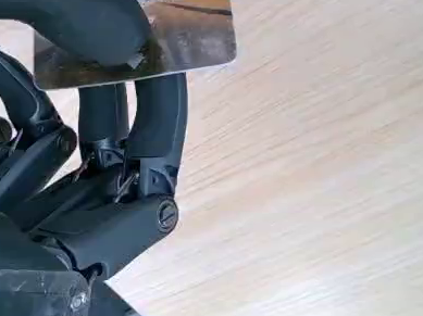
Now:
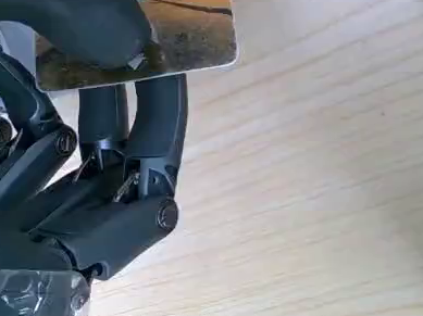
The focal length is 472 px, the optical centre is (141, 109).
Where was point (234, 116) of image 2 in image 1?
out of view
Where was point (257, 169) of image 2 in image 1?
out of view
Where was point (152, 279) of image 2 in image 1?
[295, 67]
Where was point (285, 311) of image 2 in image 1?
[412, 72]
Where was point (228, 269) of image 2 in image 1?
[362, 43]
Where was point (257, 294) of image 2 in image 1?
[387, 62]
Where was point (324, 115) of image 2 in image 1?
out of view
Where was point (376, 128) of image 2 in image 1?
out of view
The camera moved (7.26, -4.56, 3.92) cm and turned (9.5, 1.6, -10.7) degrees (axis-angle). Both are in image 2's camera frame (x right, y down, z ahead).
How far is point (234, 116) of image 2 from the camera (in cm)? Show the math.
Match in image 1: out of view, so can't triangulate
Estimated depth ≈ 18.9 cm
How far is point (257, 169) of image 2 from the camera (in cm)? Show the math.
Match in image 1: out of view, so can't triangulate
Estimated depth ≈ 19.6 cm
